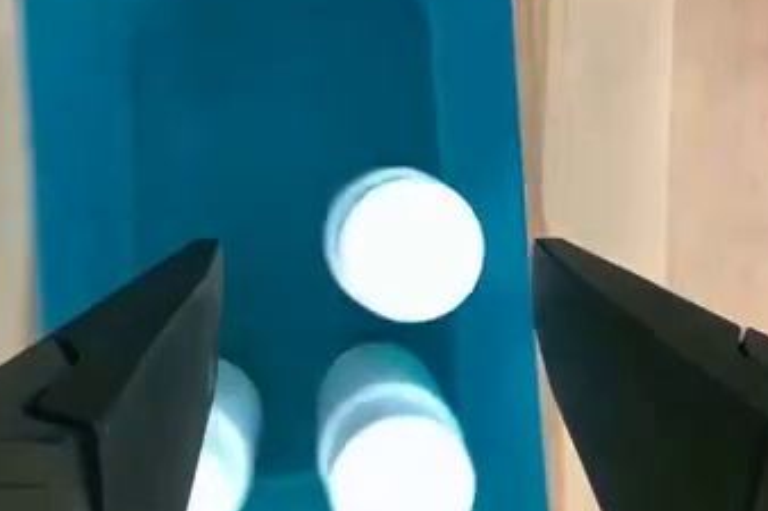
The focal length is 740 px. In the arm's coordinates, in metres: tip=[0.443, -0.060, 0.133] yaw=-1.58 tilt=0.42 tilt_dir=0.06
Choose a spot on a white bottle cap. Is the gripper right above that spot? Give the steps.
White bottle cap: at (405, 232)
Where the gripper would land: (379, 248)
Offset right in the picture ≈ 0.006 m
Offset up in the picture ≈ 0.003 m
Picture right, in the arm's axes = (cos(yaw), sin(yaw)) = (cos(-1.58), sin(-1.58)) = (-0.009, -1.000)
Picture up, in the arm's axes = (-sin(yaw), cos(yaw)) = (1.000, -0.009)
Move = offset right × picture right + offset up × picture up = 0.006 × (-0.009, -1.000) + 0.003 × (1.000, -0.009) = (0.003, -0.006) m
Target = tip + move = (0.443, -0.060) + (0.003, -0.006) = (0.446, -0.066) m
Length of the move = √(0.003² + (-0.006)²) = 0.007 m
Lined up (within 0.02 m)? 0.007 < 0.02, so yes
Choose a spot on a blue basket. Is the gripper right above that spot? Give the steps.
Blue basket: at (269, 35)
Where the gripper would land: (379, 248)
Offset right in the picture ≈ -0.035 m
Offset up in the picture ≈ 0.067 m
Picture right, in the arm's axes = (cos(yaw), sin(yaw)) = (cos(-1.58), sin(-1.58)) = (-0.009, -1.000)
Picture up, in the arm's axes = (-sin(yaw), cos(yaw)) = (1.000, -0.009)
Move = offset right × picture right + offset up × picture up = -0.035 × (-0.009, -1.000) + 0.067 × (1.000, -0.009) = (0.067, 0.034) m
Target = tip + move = (0.443, -0.060) + (0.067, 0.034) = (0.510, -0.026) m
Length of the move = √(0.067² + 0.034²) = 0.075 m
Lined up (within 0.02 m)? 0.075 ≥ 0.02, so no
